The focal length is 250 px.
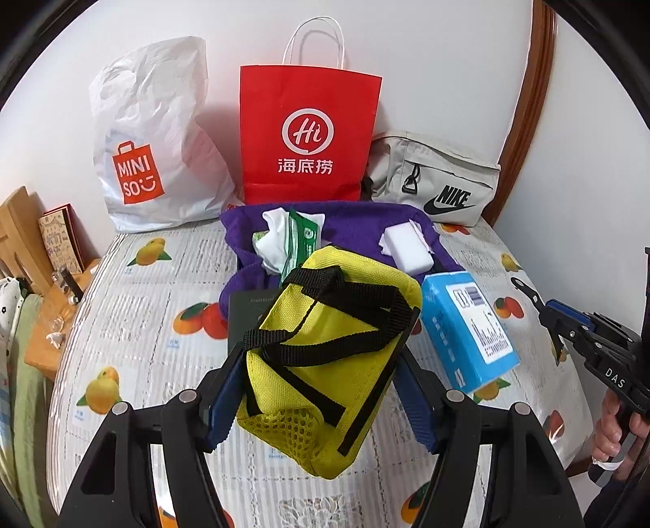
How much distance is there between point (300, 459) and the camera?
82 millimetres

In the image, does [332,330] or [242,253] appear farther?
[242,253]

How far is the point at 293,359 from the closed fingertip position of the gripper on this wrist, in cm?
3.6

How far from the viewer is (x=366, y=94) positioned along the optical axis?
31.6 centimetres

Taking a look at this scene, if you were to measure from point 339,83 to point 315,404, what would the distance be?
41.7 cm

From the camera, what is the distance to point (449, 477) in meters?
0.040

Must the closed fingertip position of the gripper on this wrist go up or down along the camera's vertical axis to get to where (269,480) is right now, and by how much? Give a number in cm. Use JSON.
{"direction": "down", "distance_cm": 15.1}

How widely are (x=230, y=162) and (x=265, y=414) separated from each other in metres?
0.483

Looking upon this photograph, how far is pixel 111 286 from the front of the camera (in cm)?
28.7

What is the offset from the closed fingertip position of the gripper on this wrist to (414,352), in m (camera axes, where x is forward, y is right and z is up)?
(0.162, 0.119, -0.054)

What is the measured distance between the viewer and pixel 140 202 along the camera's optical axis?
0.305 meters

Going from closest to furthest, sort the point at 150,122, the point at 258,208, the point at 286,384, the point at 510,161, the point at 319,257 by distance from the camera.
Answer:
the point at 286,384, the point at 319,257, the point at 150,122, the point at 258,208, the point at 510,161

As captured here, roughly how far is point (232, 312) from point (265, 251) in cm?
10.1

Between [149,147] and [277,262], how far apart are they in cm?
25.3

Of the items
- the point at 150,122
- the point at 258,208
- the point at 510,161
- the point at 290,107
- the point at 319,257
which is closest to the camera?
the point at 319,257

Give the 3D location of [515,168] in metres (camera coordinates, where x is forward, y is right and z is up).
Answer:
(0.522, 0.585, 0.342)

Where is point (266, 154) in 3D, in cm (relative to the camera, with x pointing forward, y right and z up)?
(38.1, -9.3, 21.7)

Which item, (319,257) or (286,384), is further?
(319,257)

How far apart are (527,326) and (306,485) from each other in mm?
441

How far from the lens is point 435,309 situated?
11.38 inches

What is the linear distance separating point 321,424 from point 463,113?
27.77 inches

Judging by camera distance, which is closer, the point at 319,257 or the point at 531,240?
the point at 319,257

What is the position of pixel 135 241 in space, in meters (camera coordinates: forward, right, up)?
(0.357, -0.336, 0.073)

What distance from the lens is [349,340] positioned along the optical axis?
0.100 meters

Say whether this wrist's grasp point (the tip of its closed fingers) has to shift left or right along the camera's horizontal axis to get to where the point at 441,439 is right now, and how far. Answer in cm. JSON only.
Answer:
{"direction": "right", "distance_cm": 3.6}

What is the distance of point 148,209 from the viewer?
12.74 inches

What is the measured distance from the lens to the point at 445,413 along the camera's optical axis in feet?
0.215
